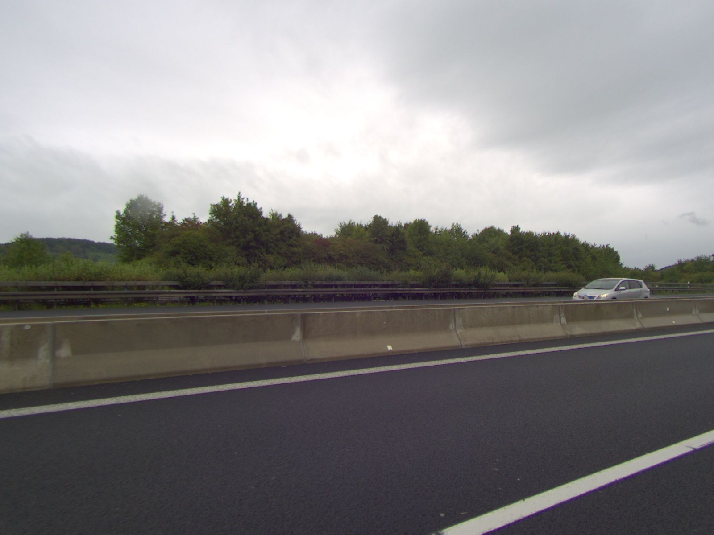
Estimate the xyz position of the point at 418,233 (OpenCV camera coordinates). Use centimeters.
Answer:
(923, -495, 6648)

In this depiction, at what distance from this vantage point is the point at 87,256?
64.6 feet

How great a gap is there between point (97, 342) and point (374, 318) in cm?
450

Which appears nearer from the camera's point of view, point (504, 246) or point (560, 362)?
point (560, 362)

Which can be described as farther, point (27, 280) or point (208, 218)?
point (208, 218)

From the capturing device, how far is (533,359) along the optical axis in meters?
7.61

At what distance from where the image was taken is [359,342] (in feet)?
26.0

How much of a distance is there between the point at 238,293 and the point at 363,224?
40.0 metres

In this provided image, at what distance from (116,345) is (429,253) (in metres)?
61.8

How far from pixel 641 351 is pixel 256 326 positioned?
7.22 meters

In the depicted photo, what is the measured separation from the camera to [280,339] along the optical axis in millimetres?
7256

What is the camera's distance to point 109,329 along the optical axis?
6.06 m

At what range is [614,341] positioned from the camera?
971 cm

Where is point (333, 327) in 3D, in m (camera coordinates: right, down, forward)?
(-0.43, 1.02, 7.81)

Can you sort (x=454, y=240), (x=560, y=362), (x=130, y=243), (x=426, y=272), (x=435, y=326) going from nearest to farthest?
(x=560, y=362), (x=435, y=326), (x=426, y=272), (x=130, y=243), (x=454, y=240)

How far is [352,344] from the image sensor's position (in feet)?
25.7

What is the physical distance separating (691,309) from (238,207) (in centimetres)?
4329

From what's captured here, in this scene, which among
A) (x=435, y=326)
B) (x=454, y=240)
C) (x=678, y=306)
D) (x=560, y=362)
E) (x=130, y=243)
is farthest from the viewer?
(x=454, y=240)

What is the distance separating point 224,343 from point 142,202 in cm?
5032

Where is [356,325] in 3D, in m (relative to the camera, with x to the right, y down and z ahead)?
(0.00, 1.02, 8.07)

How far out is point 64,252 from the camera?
159 feet

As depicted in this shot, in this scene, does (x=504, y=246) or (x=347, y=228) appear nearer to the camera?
(x=347, y=228)

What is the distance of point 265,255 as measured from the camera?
47.9 m
